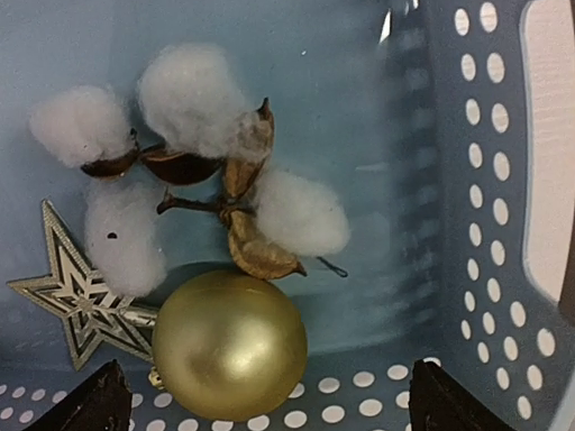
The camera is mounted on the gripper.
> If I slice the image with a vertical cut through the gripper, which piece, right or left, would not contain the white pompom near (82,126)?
right
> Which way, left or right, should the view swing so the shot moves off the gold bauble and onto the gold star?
left
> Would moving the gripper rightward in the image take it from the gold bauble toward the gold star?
no
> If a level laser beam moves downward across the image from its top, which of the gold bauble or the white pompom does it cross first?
the white pompom
